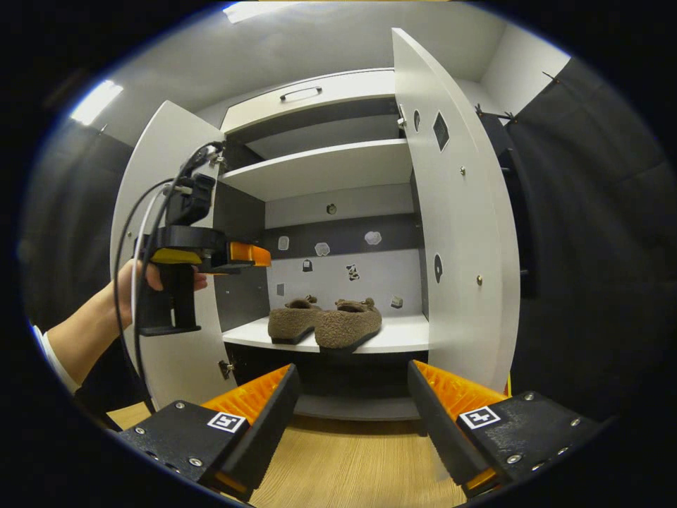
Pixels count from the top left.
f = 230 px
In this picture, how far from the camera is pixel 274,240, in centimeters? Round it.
74
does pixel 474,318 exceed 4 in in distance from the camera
Yes
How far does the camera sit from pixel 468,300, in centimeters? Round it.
17
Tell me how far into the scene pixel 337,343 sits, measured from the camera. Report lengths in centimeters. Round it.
33
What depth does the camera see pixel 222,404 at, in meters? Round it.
0.08
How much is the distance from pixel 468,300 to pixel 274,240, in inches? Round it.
26
